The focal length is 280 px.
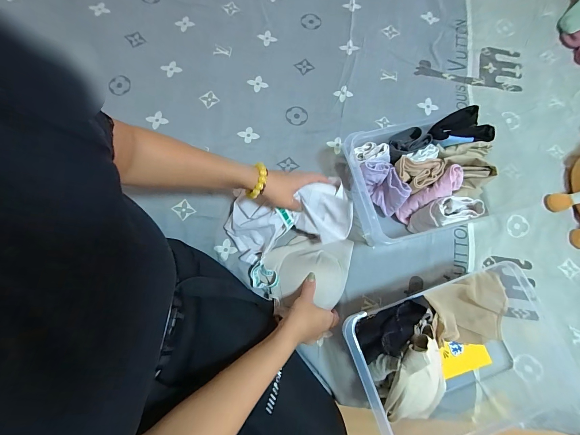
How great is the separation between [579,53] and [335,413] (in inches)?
40.83

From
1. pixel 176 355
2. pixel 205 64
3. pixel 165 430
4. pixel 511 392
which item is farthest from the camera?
pixel 205 64

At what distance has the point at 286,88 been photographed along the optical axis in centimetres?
70.8

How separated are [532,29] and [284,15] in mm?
658

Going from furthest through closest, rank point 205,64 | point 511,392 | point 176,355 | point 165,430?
point 205,64 > point 511,392 > point 176,355 > point 165,430

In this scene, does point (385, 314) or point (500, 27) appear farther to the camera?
point (500, 27)

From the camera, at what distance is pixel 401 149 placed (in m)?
0.560

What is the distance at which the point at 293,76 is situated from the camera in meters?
0.718

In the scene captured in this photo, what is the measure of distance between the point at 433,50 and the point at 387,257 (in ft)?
1.822

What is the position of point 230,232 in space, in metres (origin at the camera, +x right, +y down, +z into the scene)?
(-0.124, 0.031, 0.580)

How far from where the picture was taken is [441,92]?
69.0 centimetres

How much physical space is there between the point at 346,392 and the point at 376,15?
0.902 metres

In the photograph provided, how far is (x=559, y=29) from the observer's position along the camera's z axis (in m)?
0.732

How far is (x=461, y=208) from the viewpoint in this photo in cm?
51.9

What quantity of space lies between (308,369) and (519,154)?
67.8 cm

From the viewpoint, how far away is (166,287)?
10.98 inches

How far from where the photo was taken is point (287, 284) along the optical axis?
0.553 m

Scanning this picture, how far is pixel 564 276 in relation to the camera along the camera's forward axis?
23.51 inches

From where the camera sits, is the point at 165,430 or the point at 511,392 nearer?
the point at 165,430

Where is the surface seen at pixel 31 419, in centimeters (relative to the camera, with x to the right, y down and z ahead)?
(-15.4, 12.0, 16.6)

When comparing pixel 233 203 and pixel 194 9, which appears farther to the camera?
pixel 194 9

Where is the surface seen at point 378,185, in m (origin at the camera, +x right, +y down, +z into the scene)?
(0.188, -0.068, 0.592)

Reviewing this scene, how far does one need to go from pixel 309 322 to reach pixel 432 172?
0.371 meters
